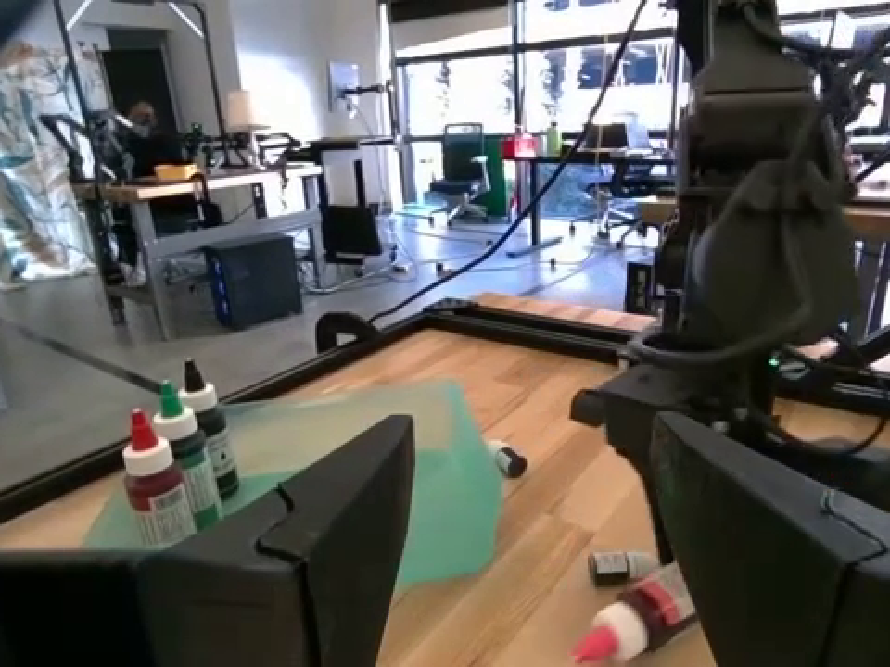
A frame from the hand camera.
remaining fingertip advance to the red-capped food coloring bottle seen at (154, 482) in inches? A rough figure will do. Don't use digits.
nine inches
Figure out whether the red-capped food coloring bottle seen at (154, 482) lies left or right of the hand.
left
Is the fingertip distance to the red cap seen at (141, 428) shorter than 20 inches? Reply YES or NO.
YES
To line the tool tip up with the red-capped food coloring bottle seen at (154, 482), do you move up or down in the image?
down
